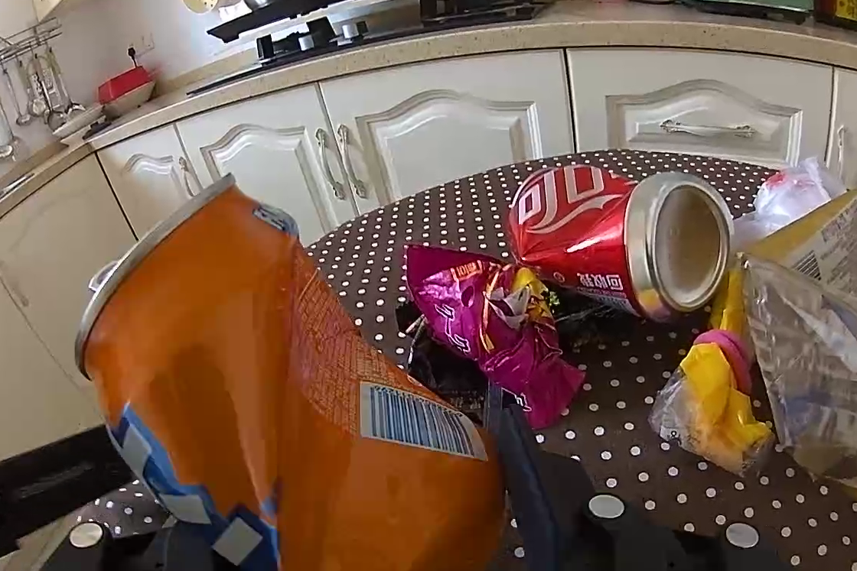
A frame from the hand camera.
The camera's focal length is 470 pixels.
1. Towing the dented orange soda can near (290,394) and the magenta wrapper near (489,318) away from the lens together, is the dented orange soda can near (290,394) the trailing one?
yes
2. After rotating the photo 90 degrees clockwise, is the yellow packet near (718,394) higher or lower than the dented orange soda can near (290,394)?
lower
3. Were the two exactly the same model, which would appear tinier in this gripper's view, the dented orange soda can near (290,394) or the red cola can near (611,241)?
the red cola can
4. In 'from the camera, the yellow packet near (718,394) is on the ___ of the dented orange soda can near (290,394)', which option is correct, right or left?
right
